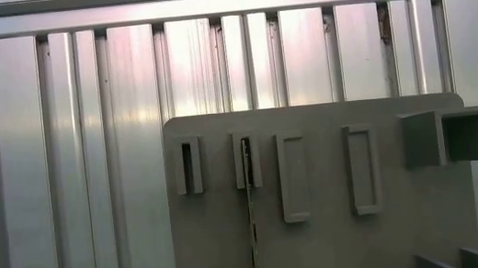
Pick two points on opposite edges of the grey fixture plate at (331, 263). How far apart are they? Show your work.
Physical span ≈ 20.5 cm
Opposite edges: (175, 252), (476, 224)
Apparent span = √((476 − 175)² + (252 − 224)²) = 302 px
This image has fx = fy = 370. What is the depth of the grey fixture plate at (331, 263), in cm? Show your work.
Distance = focal length × physical span ÷ apparent span = 370 × 20.5 ÷ 302 = 25.1 cm
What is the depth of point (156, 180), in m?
0.248
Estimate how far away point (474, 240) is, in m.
0.245
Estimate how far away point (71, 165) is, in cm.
24.7
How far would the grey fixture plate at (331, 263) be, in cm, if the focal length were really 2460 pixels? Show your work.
Distance = focal length × physical span ÷ apparent span = 2460 × 20.5 ÷ 302 = 167.0 cm
